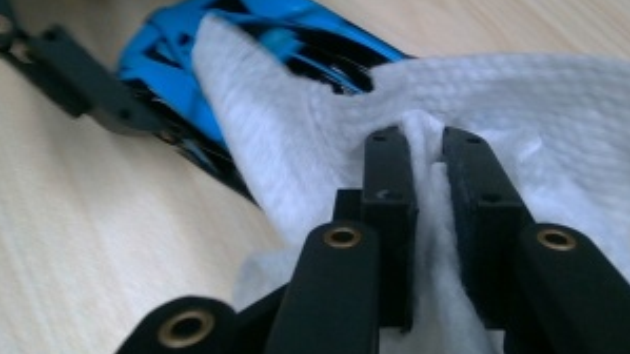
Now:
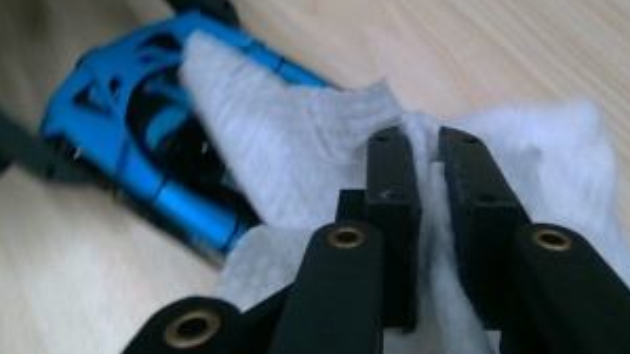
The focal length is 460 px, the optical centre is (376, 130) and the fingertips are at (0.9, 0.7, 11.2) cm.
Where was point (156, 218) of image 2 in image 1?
[218, 168]
